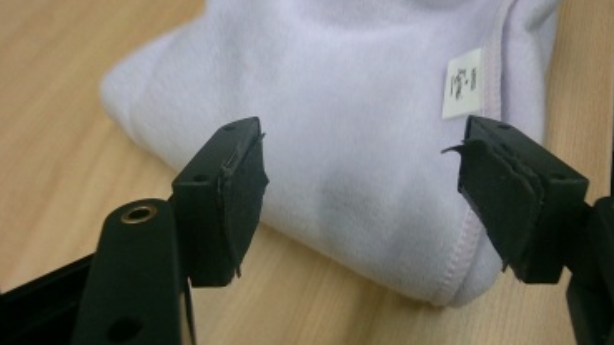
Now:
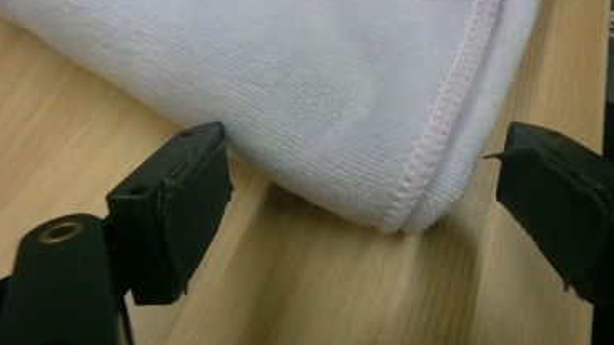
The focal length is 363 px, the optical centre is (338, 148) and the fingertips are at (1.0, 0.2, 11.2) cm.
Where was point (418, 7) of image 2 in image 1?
[443, 129]
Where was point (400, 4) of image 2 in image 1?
[429, 129]
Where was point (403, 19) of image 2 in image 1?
[433, 140]
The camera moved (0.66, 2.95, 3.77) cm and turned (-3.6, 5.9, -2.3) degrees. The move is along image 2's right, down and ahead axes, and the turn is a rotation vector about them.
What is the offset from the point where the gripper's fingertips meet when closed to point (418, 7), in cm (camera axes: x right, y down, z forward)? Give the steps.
Match in image 1: (443, 129)
Lens distortion: small
Corrected for the turn = (443, 129) rotated by (3.6, -5.9, 2.3) degrees = (405, 110)
Disparity in y = 110 - 7 = 103 px
Pixels from centre = 110 - 148 = -38 px
Depth = (focal length * move down - pixels from centre * move ahead) / disparity = (363 * 2.95 - (-38) * 3.77) / 103 = (1070.85 - (-143.26)) / 103 = 1214.11 / 103 = 11.8 cm
Right of the camera = (x - centre x) * depth / focal length = (418 - 338) * 11.8 / 363 = 2.6 cm
Down from the camera = (y - centre y) * depth / focal length = (7 - 148) * 11.8 / 363 = -4.6 cm
From the fingertips = (right, down, depth) - fingertips = (2.6, -4.6, 11.8) - (1.0, 0.2, 11.2) = (1.6, -4.8, 0.6) cm
Between the fingers? no
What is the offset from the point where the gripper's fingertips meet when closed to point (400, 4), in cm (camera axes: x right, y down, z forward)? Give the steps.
Match in image 1: (429, 129)
Lens distortion: small
Corrected for the turn = (429, 129) rotated by (3.6, -5.9, 2.3) degrees = (392, 110)
Disparity in y = 110 - 4 = 106 px
Pixels from centre = 110 - 148 = -38 px
Depth = (focal length * move down - pixels from centre * move ahead) / disparity = (363 * 2.95 - (-38) * 3.77) / 106 = (1070.85 - (-143.26)) / 106 = 1214.11 / 106 = 11.5 cm
Right of the camera = (x - centre x) * depth / focal length = (400 - 338) * 11.5 / 363 = 2.0 cm
Down from the camera = (y - centre y) * depth / focal length = (4 - 148) * 11.5 / 363 = -4.6 cm
From the fingertips = (right, down, depth) - fingertips = (2.0, -4.6, 11.5) - (1.0, 0.2, 11.2) = (1.0, -4.8, 0.3) cm
Between the fingers? no
